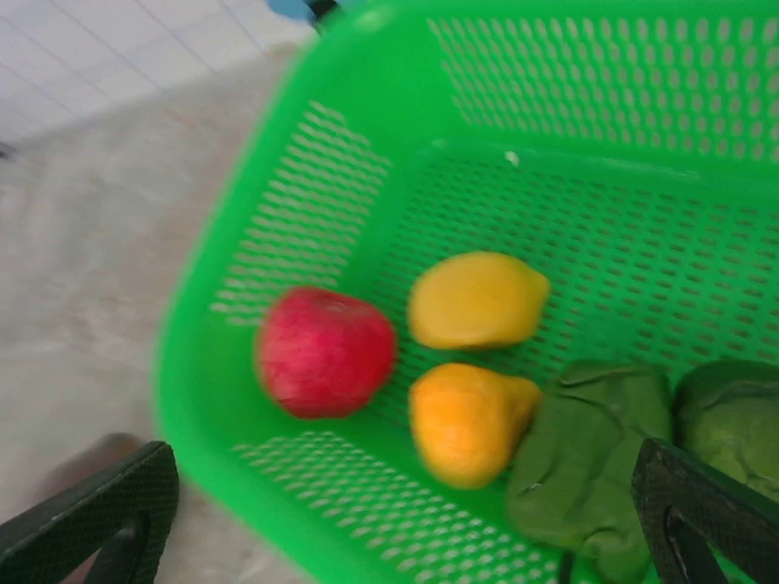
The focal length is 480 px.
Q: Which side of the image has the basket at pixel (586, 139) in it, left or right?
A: Right.
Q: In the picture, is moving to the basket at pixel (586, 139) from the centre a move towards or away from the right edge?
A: Towards.
